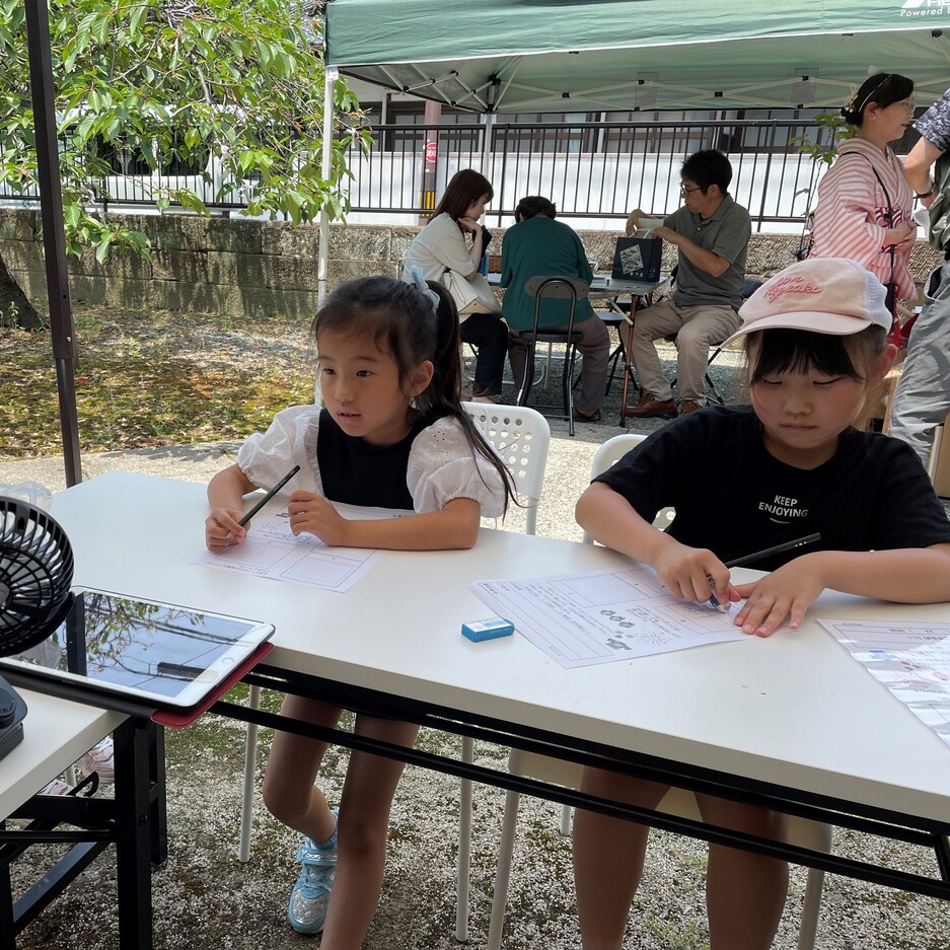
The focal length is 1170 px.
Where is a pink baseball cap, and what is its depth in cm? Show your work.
Location: (817, 299)
Edges: (740, 308), (883, 294)
Size in the image = √((883 − 740)² + (308 − 294)²) = 144 px
Physical size ≈ 15.2 cm
Depth = focal length × physical size ÷ size in the image = 1170 × 15.2 ÷ 144 = 123.5 cm
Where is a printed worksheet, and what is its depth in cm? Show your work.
Location: (604, 614)
Edges: (473, 592), (746, 638)
Size in the image = √((746 − 473)² + (638 − 592)²) = 277 px
Physical size ≈ 26.2 cm
Depth = focal length × physical size ÷ size in the image = 1170 × 26.2 ÷ 277 = 110.7 cm
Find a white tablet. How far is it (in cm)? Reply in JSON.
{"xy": [143, 649], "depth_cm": 99.7}
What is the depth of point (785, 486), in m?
1.305
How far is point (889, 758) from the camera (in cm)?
88.0
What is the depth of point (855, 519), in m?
1.267
